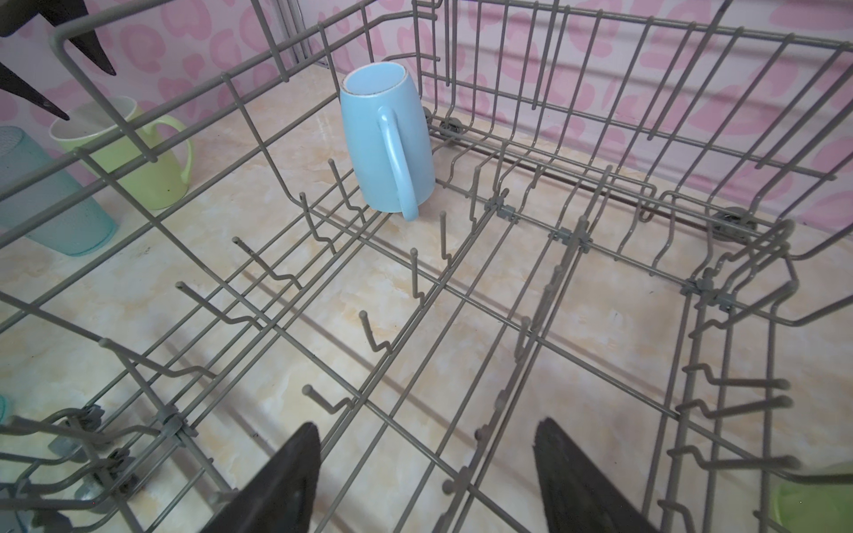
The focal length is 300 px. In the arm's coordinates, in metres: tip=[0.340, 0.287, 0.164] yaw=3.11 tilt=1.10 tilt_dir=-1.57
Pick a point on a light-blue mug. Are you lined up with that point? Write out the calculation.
Light-blue mug: at (388, 148)
Spot straight below the gripper: (435, 474)
Offset right in the picture ≈ -0.029 m
Offset up in the picture ≈ 0.200 m
Picture right, in the arm's axes = (cos(yaw), sin(yaw)) = (cos(3.11), sin(3.11)) = (-1.000, 0.032)
Picture up, in the arm's axes = (-sin(yaw), cos(yaw)) = (-0.032, -1.000)
Move = offset right × picture right + offset up × picture up = -0.029 × (-1.000, 0.032) + 0.200 × (-0.032, -1.000) = (0.023, -0.201) m
Goal = tip + move = (0.340, 0.287) + (0.023, -0.201) = (0.363, 0.086) m
Distance to move = √(0.023² + (-0.201)²) = 0.202 m
Lined up (within 0.02 m)? 0.202 ≥ 0.02, so no
